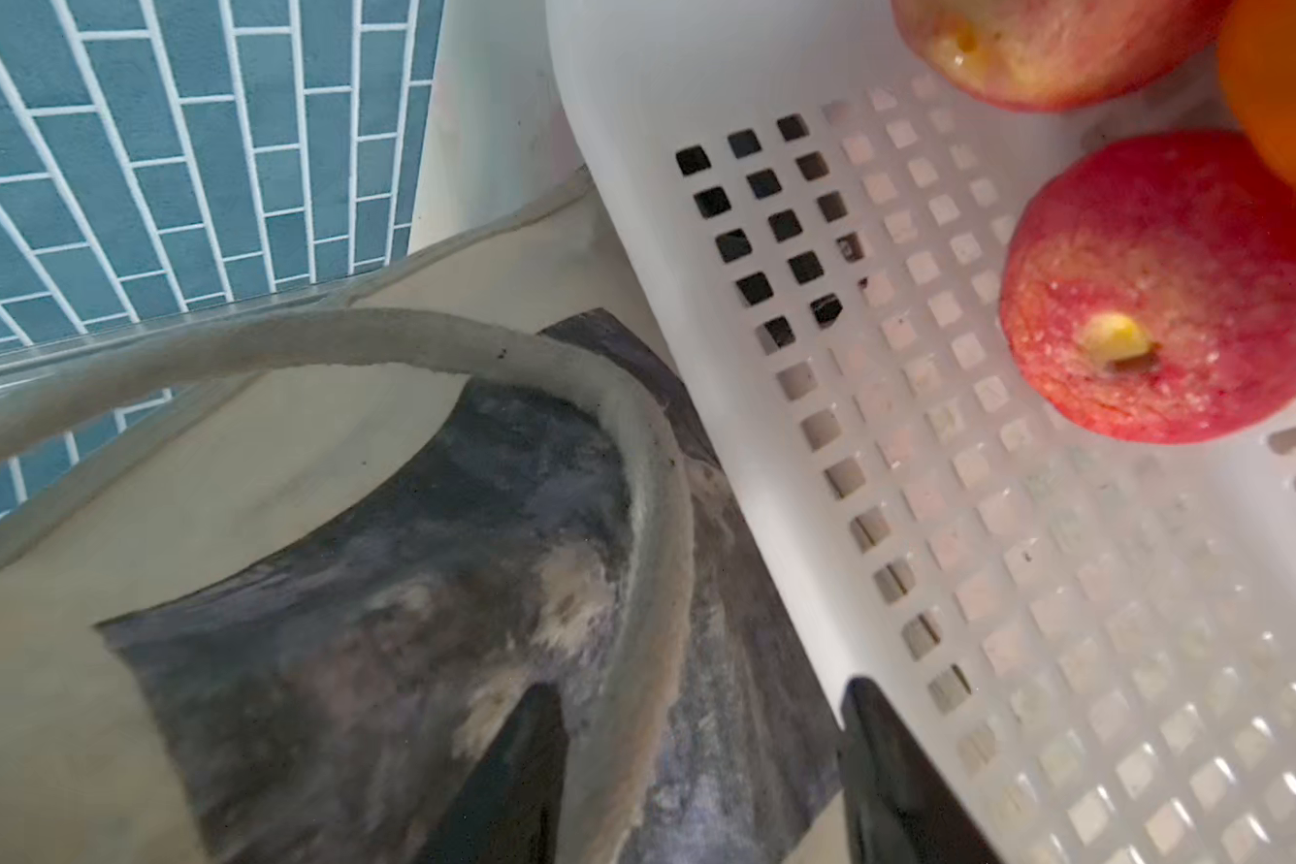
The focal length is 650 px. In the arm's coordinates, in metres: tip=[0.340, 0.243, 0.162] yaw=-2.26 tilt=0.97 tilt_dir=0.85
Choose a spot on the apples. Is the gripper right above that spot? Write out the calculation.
Apples: pixel (1177, 285)
Going straight down, the gripper lands at: (1025, 483)
Offset right in the image ~ 0.015 m
Offset up in the image ~ 0.048 m
Image right, in the arm's axes = (cos(yaw), sin(yaw)) = (cos(-2.26), sin(-2.26)) = (-0.636, -0.772)
Image up, in the arm's axes = (-sin(yaw), cos(yaw)) = (0.772, -0.636)
Move = offset right * image right + offset up * image up = 0.015 * (-0.636, -0.772) + 0.048 * (0.772, -0.636) = (0.028, -0.042) m
Target = tip + move = (0.340, 0.243) + (0.028, -0.042) = (0.368, 0.201) m
Distance to move = sqrt(0.028**2 + (-0.042)**2) = 0.050 m
Lined up (within 0.02 m)? 0.050 >= 0.02, so no
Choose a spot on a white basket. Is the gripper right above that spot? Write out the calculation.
White basket: pixel (631, 33)
Going straight down, the gripper lands at: (1025, 483)
Offset right in the image ~ -0.087 m
Offset up in the image ~ 0.082 m
Image right, in the arm's axes = (cos(yaw), sin(yaw)) = (cos(-2.26), sin(-2.26)) = (-0.636, -0.772)
Image up, in the arm's axes = (-sin(yaw), cos(yaw)) = (0.772, -0.636)
Move = offset right * image right + offset up * image up = -0.087 * (-0.636, -0.772) + 0.082 * (0.772, -0.636) = (0.119, 0.015) m
Target = tip + move = (0.340, 0.243) + (0.119, 0.015) = (0.459, 0.258) m
Distance to move = sqrt(0.119**2 + 0.015**2) = 0.120 m
Lined up (within 0.02 m)? 0.120 >= 0.02, so no
